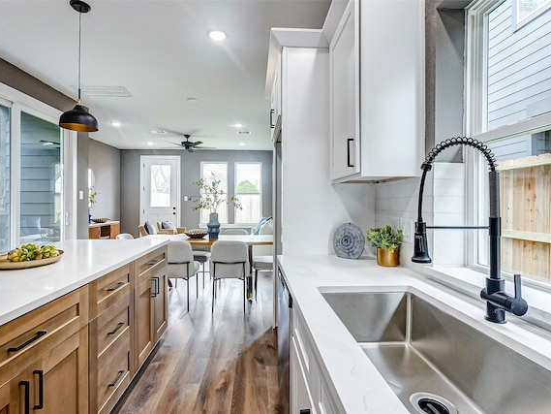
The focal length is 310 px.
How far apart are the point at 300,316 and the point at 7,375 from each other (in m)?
0.95

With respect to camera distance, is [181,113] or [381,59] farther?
[181,113]

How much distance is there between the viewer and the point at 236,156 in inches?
320

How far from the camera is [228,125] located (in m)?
5.54

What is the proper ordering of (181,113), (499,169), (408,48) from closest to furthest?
1. (499,169)
2. (408,48)
3. (181,113)

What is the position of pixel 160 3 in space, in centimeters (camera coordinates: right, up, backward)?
(-79, 140, -214)

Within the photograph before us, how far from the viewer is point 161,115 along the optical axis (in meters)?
4.88

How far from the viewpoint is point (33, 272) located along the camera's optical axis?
1458 mm

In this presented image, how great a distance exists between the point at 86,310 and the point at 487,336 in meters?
1.57

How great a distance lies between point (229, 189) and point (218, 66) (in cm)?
508

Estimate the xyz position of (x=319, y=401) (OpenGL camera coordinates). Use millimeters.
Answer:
(111, -495, -797)

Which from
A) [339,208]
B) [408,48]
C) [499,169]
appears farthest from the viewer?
[339,208]

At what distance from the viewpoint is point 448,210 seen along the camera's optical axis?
1.37m

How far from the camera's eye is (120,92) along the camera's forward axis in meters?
3.82

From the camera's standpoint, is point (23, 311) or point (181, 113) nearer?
point (23, 311)

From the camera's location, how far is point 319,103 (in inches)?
77.0

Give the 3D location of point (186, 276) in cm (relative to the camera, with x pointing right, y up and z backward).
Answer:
(-99, -78, -348)

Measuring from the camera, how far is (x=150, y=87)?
3711 mm

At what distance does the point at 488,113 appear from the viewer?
1.30m

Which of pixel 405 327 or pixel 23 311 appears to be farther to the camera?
pixel 405 327

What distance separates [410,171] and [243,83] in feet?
8.83

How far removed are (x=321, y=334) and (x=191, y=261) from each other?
9.67 ft

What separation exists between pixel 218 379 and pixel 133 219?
6722 millimetres
